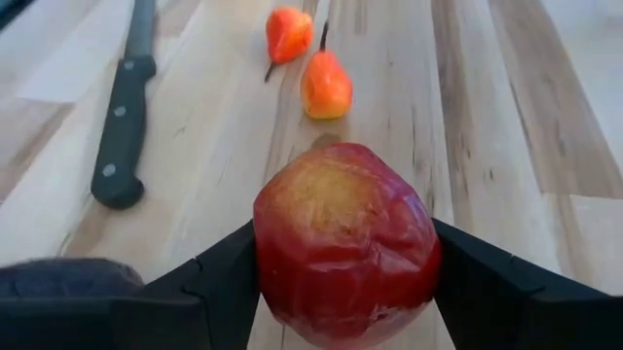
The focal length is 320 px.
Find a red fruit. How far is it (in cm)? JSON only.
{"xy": [348, 248], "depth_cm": 7.5}
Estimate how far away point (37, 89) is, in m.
0.20
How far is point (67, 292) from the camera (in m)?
0.09
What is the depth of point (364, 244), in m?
0.08
